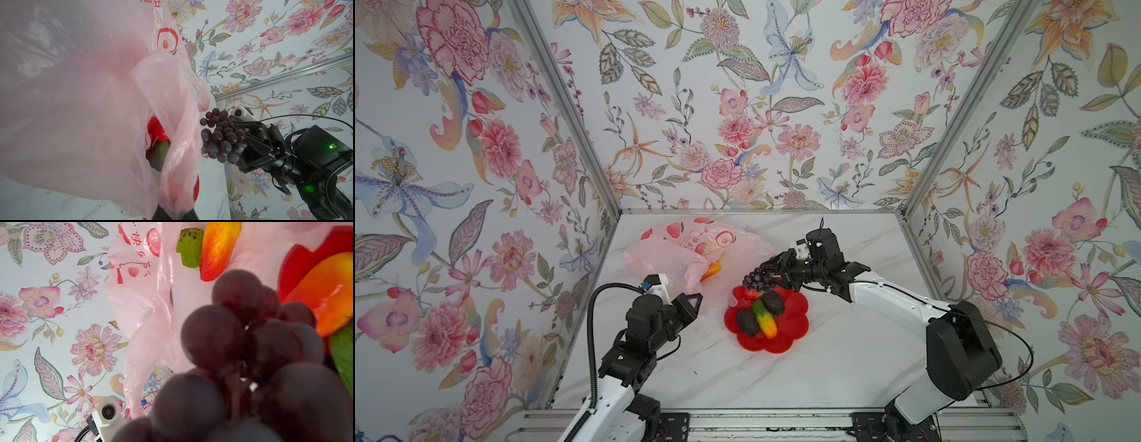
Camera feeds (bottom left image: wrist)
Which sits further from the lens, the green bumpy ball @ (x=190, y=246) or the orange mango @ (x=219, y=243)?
Looks like the green bumpy ball.
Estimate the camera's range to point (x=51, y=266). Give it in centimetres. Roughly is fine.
Somewhere near 60 centimetres.
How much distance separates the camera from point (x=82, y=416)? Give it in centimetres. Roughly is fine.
Point (x=82, y=416) sits about 67 centimetres away.
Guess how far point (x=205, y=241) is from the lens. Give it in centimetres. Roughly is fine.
It's 30 centimetres away.
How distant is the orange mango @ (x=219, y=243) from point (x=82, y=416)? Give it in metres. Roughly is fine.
Looks like 0.64 metres.
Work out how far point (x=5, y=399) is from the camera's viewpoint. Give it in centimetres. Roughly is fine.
61 centimetres or so.
